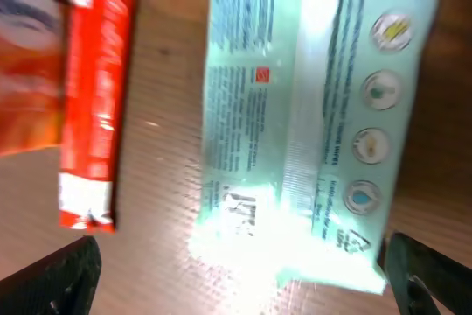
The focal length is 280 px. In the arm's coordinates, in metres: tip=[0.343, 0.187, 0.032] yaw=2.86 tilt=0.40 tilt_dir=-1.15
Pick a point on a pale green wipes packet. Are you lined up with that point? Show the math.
Pale green wipes packet: pixel (312, 150)
Where the gripper would land: (253, 234)
Offset right in the picture ≈ 0.022 m
Offset up in the picture ≈ 0.036 m
Picture right, in the arm's axes = (cos(yaw), sin(yaw)) = (cos(2.86), sin(2.86)) = (-0.961, 0.278)
Picture up, in the arm's axes = (-sin(yaw), cos(yaw)) = (-0.278, -0.961)
Move = offset right × picture right + offset up × picture up = 0.022 × (-0.961, 0.278) + 0.036 × (-0.278, -0.961) = (-0.031, -0.028) m
New position = tip + move = (0.343, 0.187) + (-0.031, -0.028) = (0.312, 0.159) m
Length of the move = √((-0.031)² + (-0.028)²) = 0.042 m
Lined up (within 0.02 m)? 0.042 ≥ 0.02, so no
